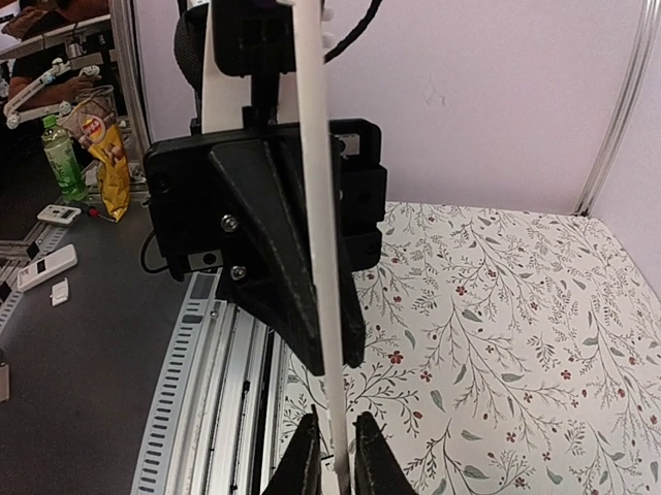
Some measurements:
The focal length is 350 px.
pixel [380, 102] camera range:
0.612 meters
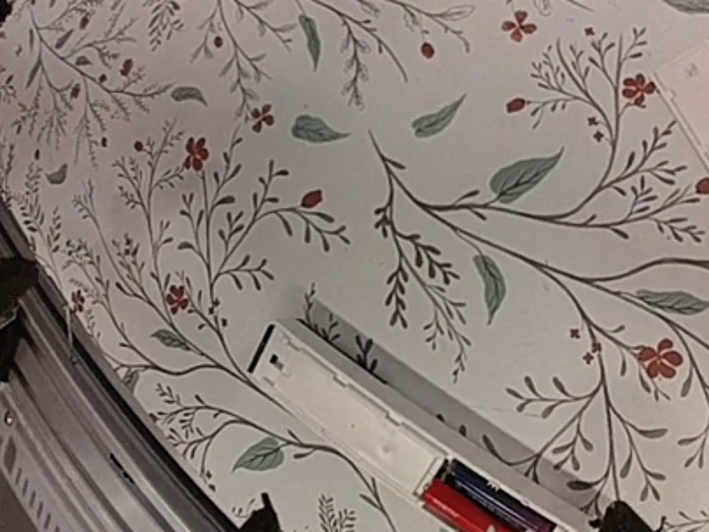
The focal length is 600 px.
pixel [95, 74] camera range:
0.368 meters
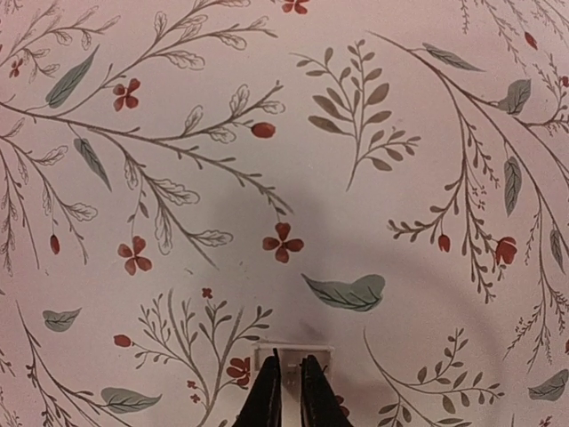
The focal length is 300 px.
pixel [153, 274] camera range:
0.100 meters
